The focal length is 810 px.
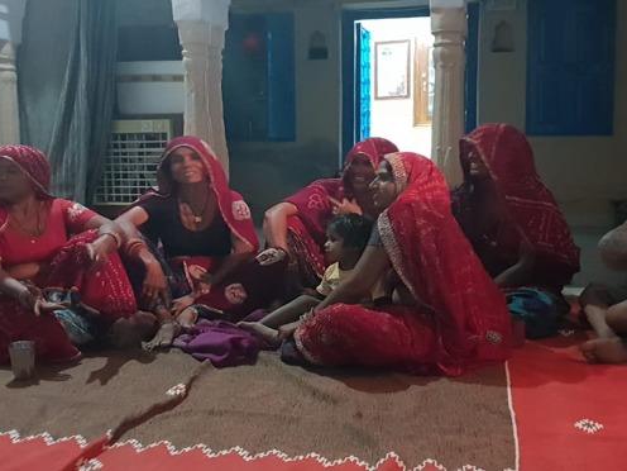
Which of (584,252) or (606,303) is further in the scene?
(584,252)

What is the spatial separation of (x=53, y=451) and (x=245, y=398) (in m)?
0.71

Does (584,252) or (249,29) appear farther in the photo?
(249,29)

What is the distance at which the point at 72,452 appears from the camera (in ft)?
7.60

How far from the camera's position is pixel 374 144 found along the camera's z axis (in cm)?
411

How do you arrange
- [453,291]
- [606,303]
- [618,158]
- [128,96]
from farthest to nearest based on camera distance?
[618,158] → [128,96] → [606,303] → [453,291]

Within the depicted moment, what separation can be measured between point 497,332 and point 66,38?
3.88 meters

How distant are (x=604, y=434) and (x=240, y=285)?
1.89 metres

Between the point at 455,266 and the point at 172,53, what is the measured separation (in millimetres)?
4529

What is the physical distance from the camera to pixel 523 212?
12.5 feet

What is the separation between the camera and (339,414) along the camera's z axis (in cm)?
264

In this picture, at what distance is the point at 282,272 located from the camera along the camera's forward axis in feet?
12.8

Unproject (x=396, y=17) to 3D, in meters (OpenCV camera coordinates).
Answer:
(0.81, -2.14, 7.96)

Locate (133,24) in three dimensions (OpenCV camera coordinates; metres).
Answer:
(-1.57, -1.84, 6.96)

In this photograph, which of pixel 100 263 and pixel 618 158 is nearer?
pixel 100 263

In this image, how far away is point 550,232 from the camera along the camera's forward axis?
12.6ft

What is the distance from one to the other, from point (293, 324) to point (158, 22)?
4436mm

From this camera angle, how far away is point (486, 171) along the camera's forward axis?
386cm

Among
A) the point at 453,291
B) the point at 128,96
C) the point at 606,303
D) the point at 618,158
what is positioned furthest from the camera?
the point at 618,158

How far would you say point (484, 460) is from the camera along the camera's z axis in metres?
2.28

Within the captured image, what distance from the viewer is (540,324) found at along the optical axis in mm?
3656

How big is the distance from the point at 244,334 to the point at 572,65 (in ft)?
16.7

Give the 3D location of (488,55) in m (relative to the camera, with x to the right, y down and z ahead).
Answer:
(1.59, -1.64, 7.45)
